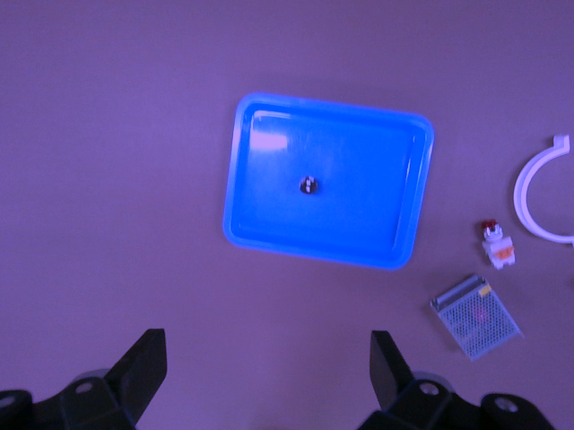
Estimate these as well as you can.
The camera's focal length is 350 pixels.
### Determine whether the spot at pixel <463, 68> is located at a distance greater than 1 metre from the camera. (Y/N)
N

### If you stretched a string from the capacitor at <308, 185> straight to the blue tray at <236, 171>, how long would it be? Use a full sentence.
The actual distance between the capacitor at <308, 185> and the blue tray at <236, 171> is close to 0.126 metres.

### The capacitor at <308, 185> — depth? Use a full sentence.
Relative to the camera, the capacitor at <308, 185> sits at a depth of 0.575 metres.

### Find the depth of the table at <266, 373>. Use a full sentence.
The camera sees the table at <266, 373> at a depth of 0.679 metres.

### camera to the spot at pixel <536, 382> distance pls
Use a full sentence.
Relative to the camera, the spot at pixel <536, 382> sits at a depth of 0.652 metres.

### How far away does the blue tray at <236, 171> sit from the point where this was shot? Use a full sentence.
In this image, the depth of the blue tray at <236, 171> is roughly 0.595 metres.

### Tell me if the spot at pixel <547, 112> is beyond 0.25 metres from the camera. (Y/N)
Y

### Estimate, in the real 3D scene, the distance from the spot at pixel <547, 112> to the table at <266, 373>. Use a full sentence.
From the spot at pixel <547, 112> to the table at <266, 373> it is 0.688 metres.

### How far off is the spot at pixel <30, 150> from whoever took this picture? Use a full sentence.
Measured from the camera, the spot at pixel <30, 150> is 0.640 metres away.

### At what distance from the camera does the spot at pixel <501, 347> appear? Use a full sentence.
The z-distance from the camera to the spot at pixel <501, 347> is 0.646 metres.

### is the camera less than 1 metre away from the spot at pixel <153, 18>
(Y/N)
Y

